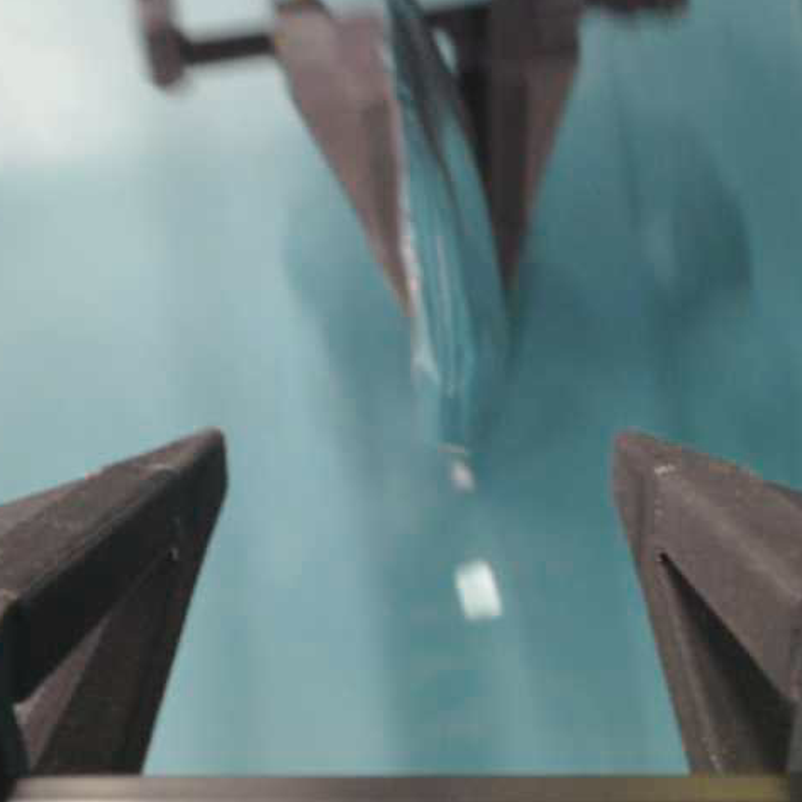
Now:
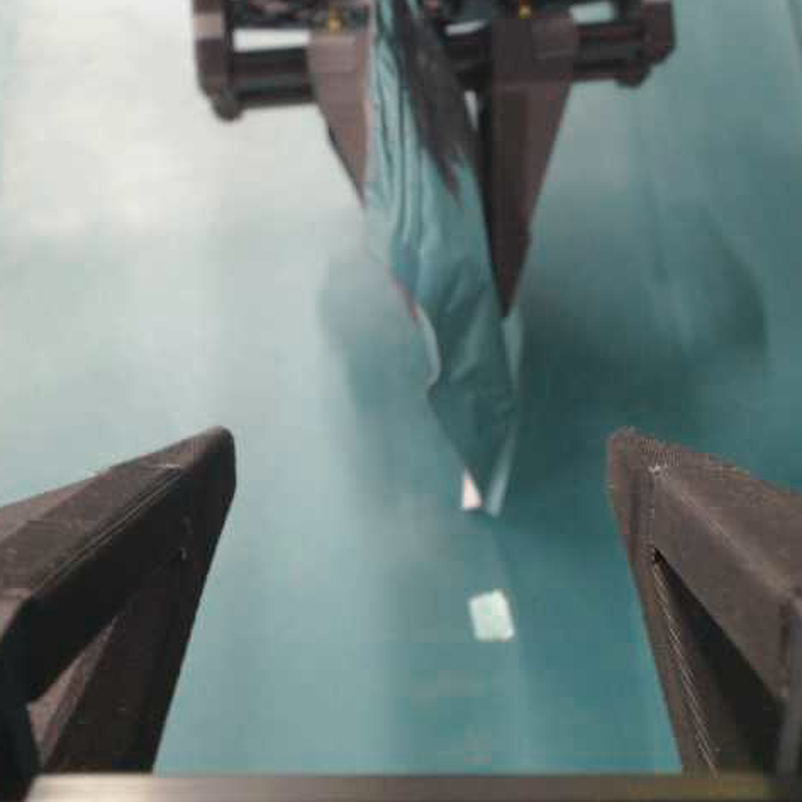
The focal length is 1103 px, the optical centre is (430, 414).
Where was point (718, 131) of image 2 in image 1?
[709, 34]
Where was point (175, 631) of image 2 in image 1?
on the gripper
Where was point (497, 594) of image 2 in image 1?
[485, 572]
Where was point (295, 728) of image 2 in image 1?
[296, 717]
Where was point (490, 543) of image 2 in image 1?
[477, 518]
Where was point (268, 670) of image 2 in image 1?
[264, 661]
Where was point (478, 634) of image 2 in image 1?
[467, 615]
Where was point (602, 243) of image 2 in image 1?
[585, 175]
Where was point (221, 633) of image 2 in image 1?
[212, 625]
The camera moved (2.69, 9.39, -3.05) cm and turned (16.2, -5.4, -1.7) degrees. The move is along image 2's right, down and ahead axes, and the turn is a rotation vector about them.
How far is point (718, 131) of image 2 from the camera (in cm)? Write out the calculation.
Match in image 1: (709, 34)
Lens distortion: small
Without the rotation = (709, 34) rotated by (-16.2, 5.4, 1.7) degrees = (811, 364)
Shift in y = 364 - 131 = 233 px
Pixels from centre = 364 - 414 = -50 px
Depth = (focal length * move down - pixels from centre * move ahead) / shift = (1103 * 9.39 - (-50) * (-3.05)) / 233 = (10357.17 - 152.5) / 233 = 10204.67 / 233 = 43.8 cm
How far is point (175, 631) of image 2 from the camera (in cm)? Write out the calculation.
Match in image 1: it moves with the camera, so can't triangulate
Depth: about 13.2 cm
